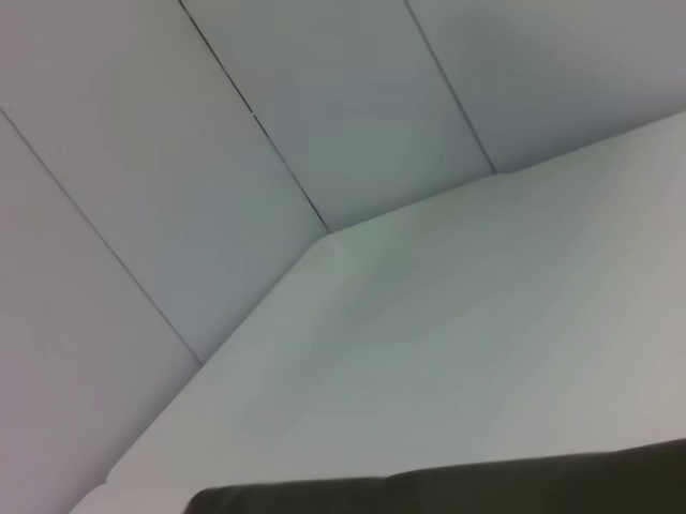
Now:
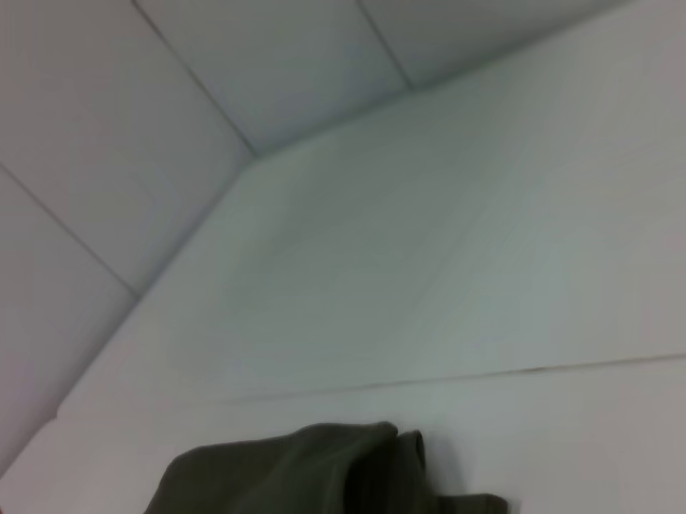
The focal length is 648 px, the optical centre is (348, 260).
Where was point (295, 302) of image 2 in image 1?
[371, 379]
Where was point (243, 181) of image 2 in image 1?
[315, 255]
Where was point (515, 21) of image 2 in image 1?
[611, 112]
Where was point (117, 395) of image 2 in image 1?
[173, 463]
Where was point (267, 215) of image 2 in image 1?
[340, 289]
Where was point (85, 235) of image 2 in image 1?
[157, 295]
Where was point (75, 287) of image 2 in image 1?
[141, 347]
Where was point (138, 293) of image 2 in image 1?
[201, 359]
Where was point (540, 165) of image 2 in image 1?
[651, 253]
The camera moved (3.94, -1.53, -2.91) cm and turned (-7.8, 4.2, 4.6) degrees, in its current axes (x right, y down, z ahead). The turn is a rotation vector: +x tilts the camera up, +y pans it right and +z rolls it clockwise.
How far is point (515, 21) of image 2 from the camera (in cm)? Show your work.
In image 1: (611, 112)
Lens distortion: small
Corrected for the turn = (611, 112) rotated by (7.8, -4.2, -4.6) degrees = (551, 1)
Parallax in x = 551 − 515 = 36 px
Pixels from centre = 551 − 348 = 203 px
Depth = (focal length × move right − pixels from centre × move ahead) / parallax = (648 × 3.94 − 203 × (-2.91)) / 36 = (2553.12 − (-590.73)) / 36 = 3143.85 / 36 = 87.3 cm
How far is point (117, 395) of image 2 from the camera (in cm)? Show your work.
In image 1: (173, 463)
Lens distortion: small
Corrected for the turn = (173, 463) rotated by (7.8, -4.2, -4.6) degrees = (141, 388)
Parallax in x = 141 − 117 = 24 px
Pixels from centre = 141 − 348 = -207 px
Depth = (focal length × move right − pixels from centre × move ahead) / parallax = (648 × 3.94 − (-207) × (-2.91)) / 24 = (2553.12 − 602.37) / 24 = 1950.75 / 24 = 81.3 cm
